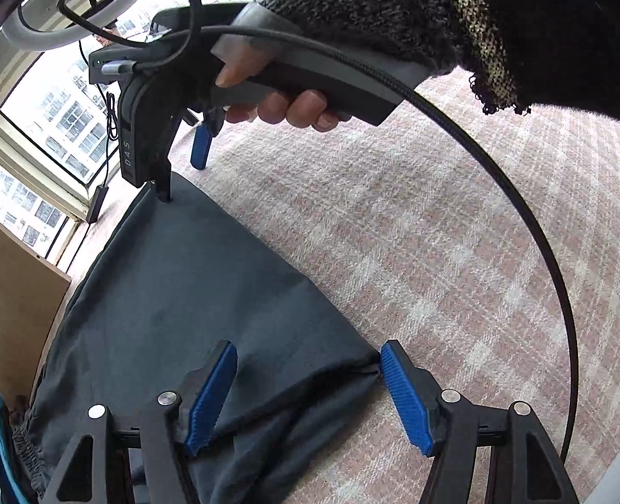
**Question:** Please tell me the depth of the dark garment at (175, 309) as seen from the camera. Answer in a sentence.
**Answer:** From the look of it, the dark garment at (175, 309) is 0.173 meters from the camera.

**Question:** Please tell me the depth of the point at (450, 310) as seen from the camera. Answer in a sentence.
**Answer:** From the look of it, the point at (450, 310) is 0.133 meters from the camera.

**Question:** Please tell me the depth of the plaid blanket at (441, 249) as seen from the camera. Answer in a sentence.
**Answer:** From the look of it, the plaid blanket at (441, 249) is 0.152 meters from the camera.

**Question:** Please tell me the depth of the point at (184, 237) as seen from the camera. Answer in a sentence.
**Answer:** From the look of it, the point at (184, 237) is 0.198 meters from the camera.

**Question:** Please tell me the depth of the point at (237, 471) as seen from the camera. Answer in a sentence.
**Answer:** From the look of it, the point at (237, 471) is 0.099 meters from the camera.

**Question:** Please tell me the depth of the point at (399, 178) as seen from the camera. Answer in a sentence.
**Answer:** From the look of it, the point at (399, 178) is 0.185 meters from the camera.

